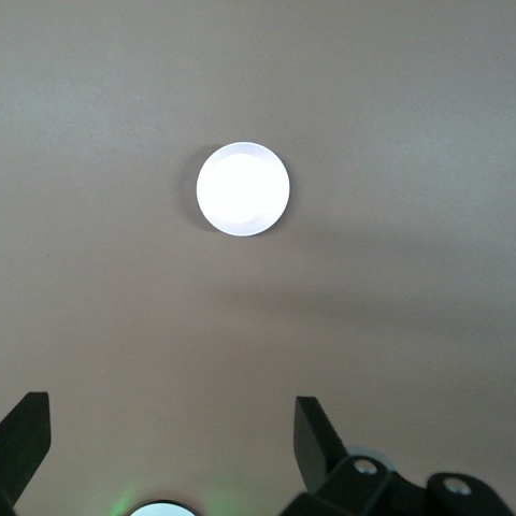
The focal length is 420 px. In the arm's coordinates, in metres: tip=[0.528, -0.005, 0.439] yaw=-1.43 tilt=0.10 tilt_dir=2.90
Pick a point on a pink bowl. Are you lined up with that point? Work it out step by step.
Pink bowl: at (244, 189)
Where the gripper would land: (203, 249)
Error right in the picture ≈ 0.058 m
Error up in the picture ≈ 0.084 m
Picture right, in the arm's axes = (cos(yaw), sin(yaw)) = (cos(-1.43), sin(-1.43)) = (0.140, -0.990)
Picture up, in the arm's axes = (-sin(yaw), cos(yaw)) = (0.990, 0.140)
Move = error right * picture right + error up * picture up = 0.058 * (0.140, -0.990) + 0.084 * (0.990, 0.140) = (0.091, -0.046) m
New position = tip + move = (0.528, -0.005) + (0.091, -0.046) = (0.619, -0.051) m
Distance to move = sqrt(0.091^2 + (-0.046)^2) = 0.102 m
Lined up (within 0.02 m)? 0.102 >= 0.02, so no
